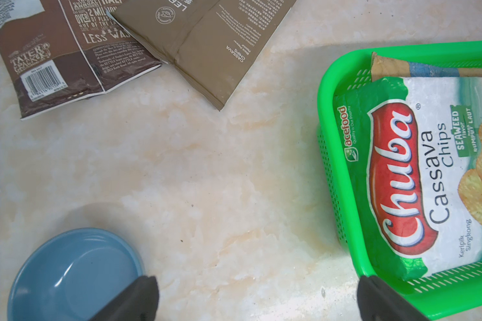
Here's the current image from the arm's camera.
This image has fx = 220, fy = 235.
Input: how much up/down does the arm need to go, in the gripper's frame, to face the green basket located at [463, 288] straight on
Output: About 0.122 metres down.
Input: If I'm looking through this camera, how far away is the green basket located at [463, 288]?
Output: 0.219 metres, roughly.
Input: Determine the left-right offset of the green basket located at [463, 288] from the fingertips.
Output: It's 0.215 metres right.
